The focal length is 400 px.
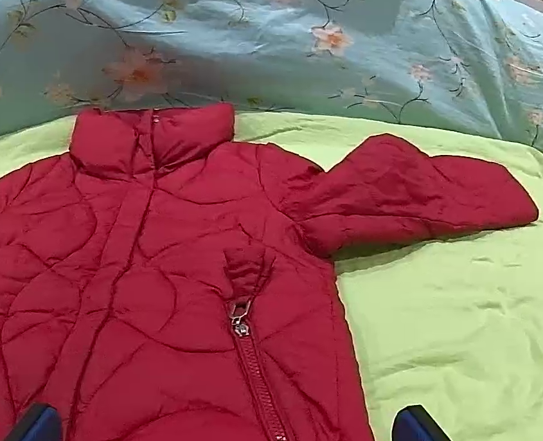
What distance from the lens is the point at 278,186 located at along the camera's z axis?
472mm

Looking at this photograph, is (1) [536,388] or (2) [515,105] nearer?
(1) [536,388]

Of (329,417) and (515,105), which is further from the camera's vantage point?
(515,105)

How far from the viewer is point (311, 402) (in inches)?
9.18

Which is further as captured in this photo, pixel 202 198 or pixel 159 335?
pixel 202 198

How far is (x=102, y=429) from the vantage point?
0.730ft

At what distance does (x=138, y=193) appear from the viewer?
0.500 m

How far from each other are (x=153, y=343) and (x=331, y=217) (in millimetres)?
214

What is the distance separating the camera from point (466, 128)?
0.669 m

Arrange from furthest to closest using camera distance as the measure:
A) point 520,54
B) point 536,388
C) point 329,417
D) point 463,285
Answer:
point 520,54 > point 463,285 > point 536,388 > point 329,417

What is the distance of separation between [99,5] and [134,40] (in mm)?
87

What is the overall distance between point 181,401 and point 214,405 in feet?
0.076

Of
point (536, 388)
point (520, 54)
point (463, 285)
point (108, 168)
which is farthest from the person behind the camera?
point (520, 54)

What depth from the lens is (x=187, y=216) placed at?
45.0 centimetres

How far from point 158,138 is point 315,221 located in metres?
0.277

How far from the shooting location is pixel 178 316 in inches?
12.25

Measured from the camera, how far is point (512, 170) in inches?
24.54

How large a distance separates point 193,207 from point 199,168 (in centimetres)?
8.7

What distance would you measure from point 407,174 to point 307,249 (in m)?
0.158

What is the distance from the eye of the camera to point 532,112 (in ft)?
2.037

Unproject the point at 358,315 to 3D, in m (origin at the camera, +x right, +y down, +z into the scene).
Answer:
(0.083, 0.087, 0.362)

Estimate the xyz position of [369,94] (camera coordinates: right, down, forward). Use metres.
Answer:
(0.170, -0.220, 0.648)

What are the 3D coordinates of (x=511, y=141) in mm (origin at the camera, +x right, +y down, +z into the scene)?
(469, -174, 669)
